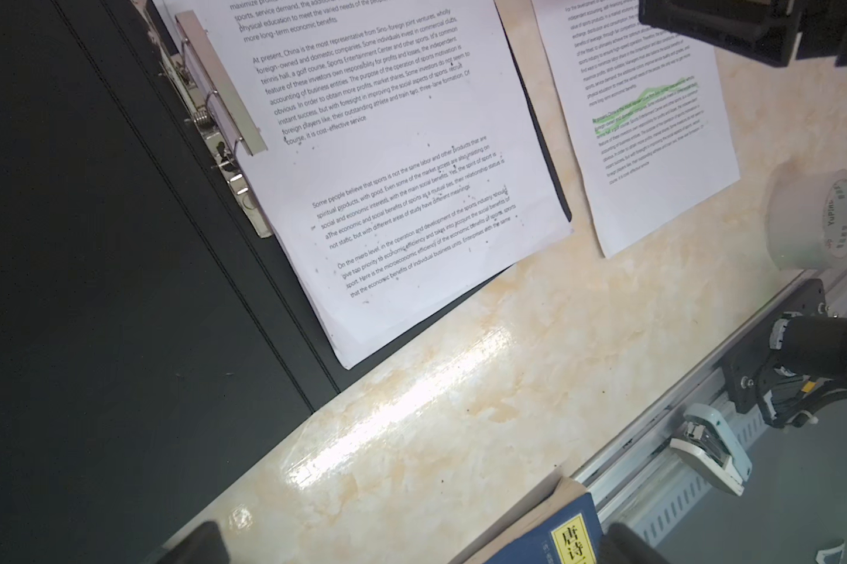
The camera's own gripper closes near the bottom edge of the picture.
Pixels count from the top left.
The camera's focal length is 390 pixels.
Given the gripper's current pointing direction, how far ahead of the fingertips is the stapler at column 709, row 450? In centimeters, please.
=> 22.9 cm
State the lateral offset of the stapler at column 709, row 450 with respect to the gripper tips. In centimeters, please.
=> 30.2 cm to the right
